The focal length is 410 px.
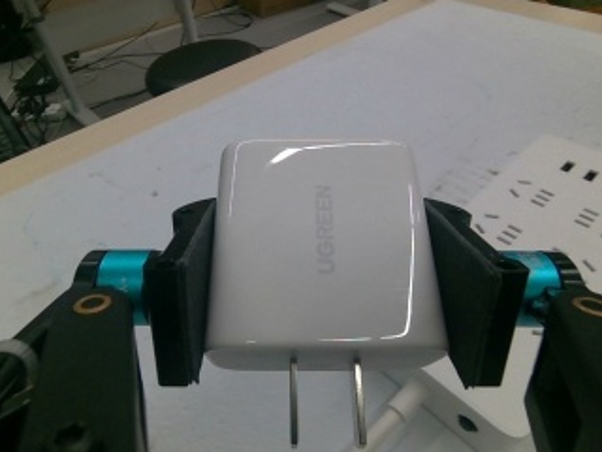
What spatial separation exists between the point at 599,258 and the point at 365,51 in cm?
35.4

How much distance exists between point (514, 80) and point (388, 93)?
12.9 cm

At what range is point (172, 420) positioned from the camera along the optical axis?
0.660 feet

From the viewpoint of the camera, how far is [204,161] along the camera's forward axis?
0.350 m

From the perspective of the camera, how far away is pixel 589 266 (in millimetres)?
221

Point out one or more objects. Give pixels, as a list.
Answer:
- glossy white charger (315, 258)

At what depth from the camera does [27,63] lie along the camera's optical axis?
2.204 meters

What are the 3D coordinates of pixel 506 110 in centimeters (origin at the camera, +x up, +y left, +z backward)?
(10.7, -18.9, -38.4)

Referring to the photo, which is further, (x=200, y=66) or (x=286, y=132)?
(x=200, y=66)

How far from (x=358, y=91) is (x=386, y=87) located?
29 millimetres

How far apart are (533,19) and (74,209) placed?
57.6 centimetres

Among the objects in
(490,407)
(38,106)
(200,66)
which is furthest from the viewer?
(38,106)

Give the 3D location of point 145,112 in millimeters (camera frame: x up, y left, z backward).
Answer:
(125, 171, -439)

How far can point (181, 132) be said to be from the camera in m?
0.384

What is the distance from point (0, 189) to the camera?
359 millimetres

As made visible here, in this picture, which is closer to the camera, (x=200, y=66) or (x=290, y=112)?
(x=290, y=112)

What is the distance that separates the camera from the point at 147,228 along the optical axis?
29.6cm

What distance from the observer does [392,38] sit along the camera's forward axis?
0.508 meters
